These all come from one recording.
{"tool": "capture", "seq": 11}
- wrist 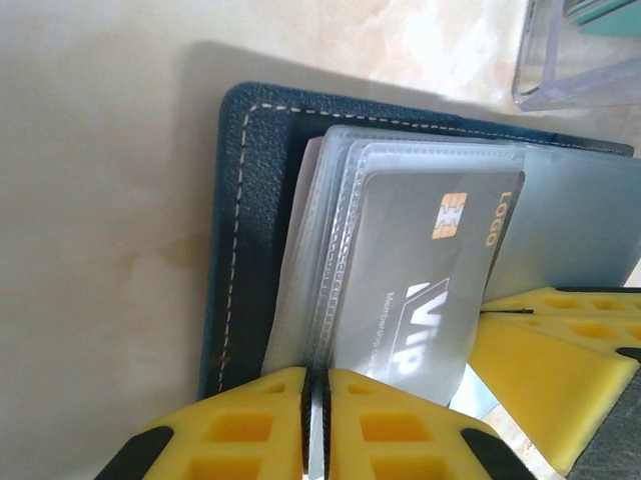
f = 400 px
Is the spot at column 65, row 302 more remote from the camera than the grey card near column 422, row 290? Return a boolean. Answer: false
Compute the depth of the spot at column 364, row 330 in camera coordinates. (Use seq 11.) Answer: ~0.091 meters
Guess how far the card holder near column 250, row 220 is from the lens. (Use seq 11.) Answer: ~0.072 meters
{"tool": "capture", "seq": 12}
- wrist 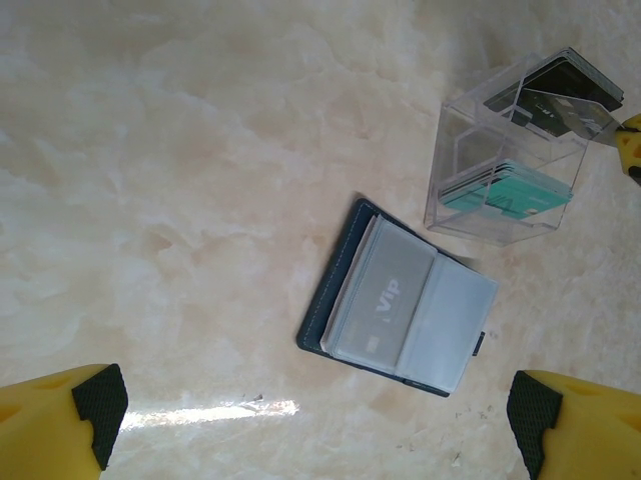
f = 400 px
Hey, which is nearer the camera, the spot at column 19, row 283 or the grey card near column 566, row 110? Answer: the spot at column 19, row 283
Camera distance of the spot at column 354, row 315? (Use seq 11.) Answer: ~0.087 meters
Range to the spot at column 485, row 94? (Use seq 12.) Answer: ~0.272 meters
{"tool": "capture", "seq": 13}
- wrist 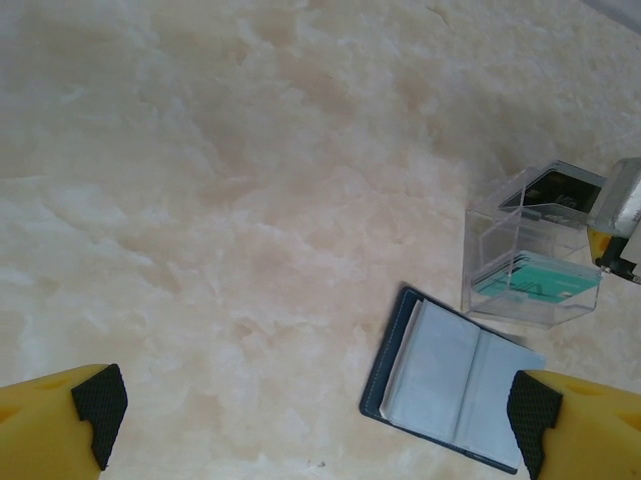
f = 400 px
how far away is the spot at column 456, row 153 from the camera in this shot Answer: ~0.366 meters
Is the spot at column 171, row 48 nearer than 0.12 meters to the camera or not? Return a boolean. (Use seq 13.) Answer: false
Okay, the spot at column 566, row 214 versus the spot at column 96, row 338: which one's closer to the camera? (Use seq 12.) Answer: the spot at column 96, row 338
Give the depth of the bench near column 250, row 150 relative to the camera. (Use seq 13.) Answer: ~0.294 meters
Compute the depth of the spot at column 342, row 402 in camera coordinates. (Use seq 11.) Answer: ~0.072 meters
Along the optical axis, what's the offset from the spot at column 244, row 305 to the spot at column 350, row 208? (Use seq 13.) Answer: ~0.042 meters
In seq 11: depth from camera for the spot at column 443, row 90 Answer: ~0.092 meters
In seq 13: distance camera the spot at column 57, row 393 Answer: ~0.074 meters
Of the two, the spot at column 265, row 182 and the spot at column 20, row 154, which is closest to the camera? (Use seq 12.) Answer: the spot at column 20, row 154
